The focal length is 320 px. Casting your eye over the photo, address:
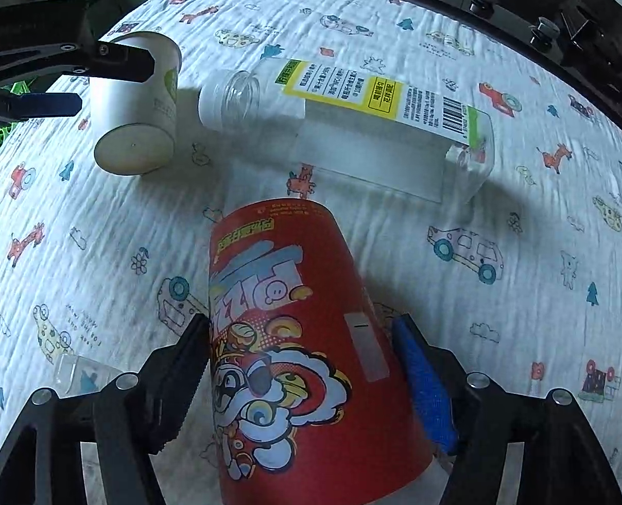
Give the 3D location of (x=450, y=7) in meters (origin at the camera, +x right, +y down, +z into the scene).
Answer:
(0.190, -0.321, 0.297)

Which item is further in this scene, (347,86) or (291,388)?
(347,86)

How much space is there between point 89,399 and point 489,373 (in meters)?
0.184

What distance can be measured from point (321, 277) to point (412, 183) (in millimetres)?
117

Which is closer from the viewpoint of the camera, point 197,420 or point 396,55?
point 197,420

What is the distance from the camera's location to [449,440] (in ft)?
0.209

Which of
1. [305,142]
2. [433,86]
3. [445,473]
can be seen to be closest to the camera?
[445,473]

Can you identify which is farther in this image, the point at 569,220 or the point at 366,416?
the point at 569,220

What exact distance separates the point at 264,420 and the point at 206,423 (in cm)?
9.1

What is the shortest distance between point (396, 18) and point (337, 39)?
8.9 cm

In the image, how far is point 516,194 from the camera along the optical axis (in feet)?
0.612

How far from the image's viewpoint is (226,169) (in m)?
0.188

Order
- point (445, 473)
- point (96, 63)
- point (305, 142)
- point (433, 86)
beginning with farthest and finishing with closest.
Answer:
point (433, 86) > point (305, 142) > point (445, 473) > point (96, 63)

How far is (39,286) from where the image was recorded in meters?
0.159

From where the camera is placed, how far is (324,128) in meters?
0.199

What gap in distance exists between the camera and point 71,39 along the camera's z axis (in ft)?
0.233

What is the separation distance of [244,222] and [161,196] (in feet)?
0.331

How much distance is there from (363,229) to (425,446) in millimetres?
123

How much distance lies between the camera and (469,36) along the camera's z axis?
9.99 inches

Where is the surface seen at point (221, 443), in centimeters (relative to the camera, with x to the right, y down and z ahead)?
(-2.5, 5.6, 7.8)

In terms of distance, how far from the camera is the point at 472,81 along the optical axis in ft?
0.737

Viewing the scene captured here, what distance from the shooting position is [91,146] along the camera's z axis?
19.6cm

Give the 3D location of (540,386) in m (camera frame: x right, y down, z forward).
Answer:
(0.142, 0.084, 0.145)
